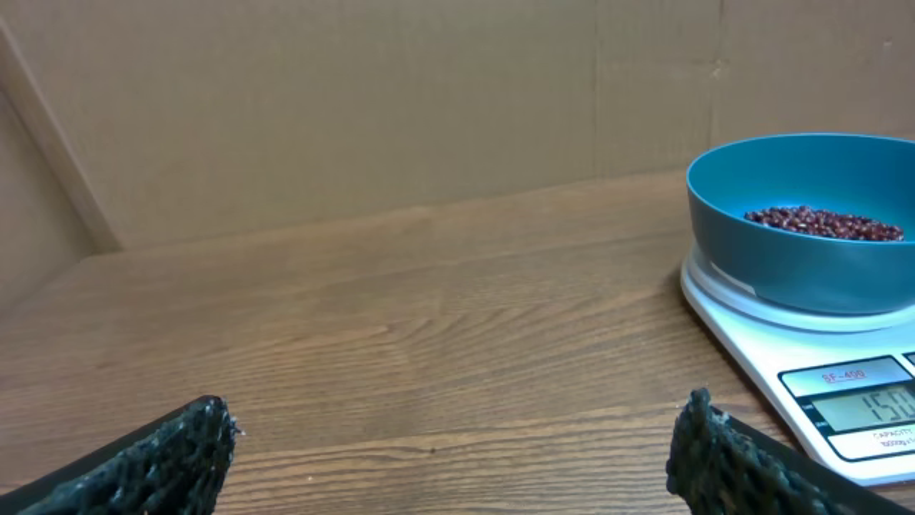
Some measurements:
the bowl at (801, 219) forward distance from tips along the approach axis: 25.1 cm
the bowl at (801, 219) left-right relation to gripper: right
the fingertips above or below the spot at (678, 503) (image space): above
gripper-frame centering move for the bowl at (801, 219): right by 25.4 cm / down by 5.3 cm
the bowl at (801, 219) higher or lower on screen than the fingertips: higher
